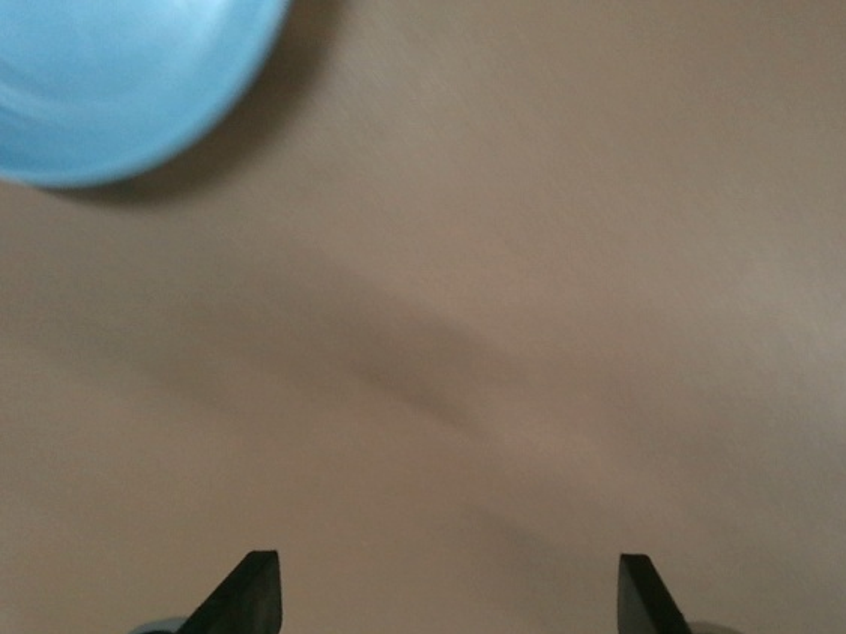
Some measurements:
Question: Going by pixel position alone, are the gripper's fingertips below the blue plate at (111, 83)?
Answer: yes

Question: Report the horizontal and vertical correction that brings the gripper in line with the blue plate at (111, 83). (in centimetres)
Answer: left: 13 cm, up: 16 cm

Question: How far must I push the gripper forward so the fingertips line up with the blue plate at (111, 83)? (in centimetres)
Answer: about 6 cm

